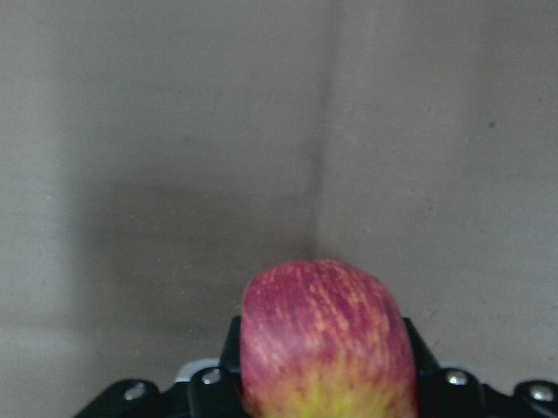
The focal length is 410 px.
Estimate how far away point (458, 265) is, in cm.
15.8
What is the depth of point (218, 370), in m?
0.107
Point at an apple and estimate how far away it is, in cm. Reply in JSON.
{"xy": [326, 352], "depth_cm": 10.7}
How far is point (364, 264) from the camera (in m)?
0.159
